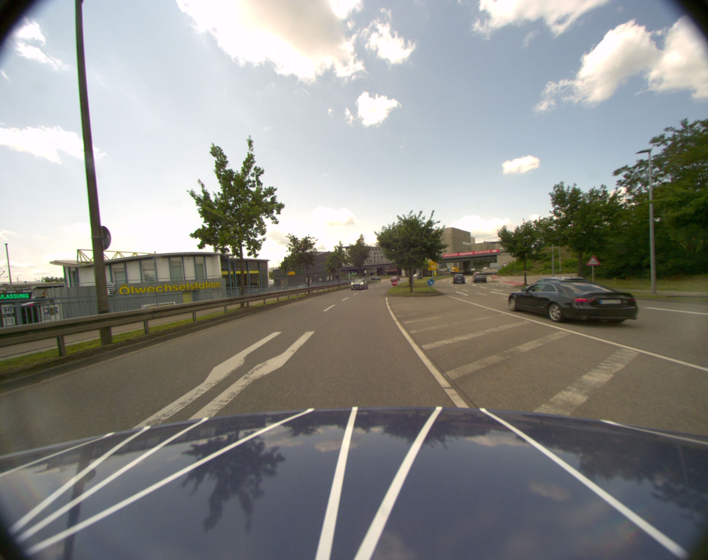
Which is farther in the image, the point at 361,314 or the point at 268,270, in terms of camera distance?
the point at 268,270

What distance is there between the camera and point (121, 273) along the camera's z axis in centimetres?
2441

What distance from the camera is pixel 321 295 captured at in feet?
81.2

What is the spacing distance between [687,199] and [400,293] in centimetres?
1674

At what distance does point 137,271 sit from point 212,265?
7.06 meters

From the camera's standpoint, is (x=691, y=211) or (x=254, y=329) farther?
(x=691, y=211)

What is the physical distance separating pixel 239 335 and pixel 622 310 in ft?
33.4

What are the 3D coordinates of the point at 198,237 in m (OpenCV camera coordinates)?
(-7.39, -2.11, 11.72)

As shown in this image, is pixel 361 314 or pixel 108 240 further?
pixel 361 314

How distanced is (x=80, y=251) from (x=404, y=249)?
1170 inches

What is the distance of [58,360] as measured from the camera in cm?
544

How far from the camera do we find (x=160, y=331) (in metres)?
8.40

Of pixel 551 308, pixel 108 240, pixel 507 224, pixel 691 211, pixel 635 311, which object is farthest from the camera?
pixel 507 224

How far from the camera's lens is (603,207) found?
59.7 ft

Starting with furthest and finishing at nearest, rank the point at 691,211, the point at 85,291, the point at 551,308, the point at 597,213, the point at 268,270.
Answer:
1. the point at 268,270
2. the point at 85,291
3. the point at 597,213
4. the point at 691,211
5. the point at 551,308

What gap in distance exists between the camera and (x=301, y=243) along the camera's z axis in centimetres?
2495

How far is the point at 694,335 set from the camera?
210 inches

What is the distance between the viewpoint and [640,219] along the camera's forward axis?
24.2 metres

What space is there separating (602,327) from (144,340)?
12.1 metres

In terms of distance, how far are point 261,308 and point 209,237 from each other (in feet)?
14.2

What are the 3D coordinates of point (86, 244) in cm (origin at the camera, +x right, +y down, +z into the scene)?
(-645, -92, 597)

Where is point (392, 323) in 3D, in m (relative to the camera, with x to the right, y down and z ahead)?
(1.36, 1.49, 9.05)

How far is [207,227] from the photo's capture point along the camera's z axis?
39.6 feet
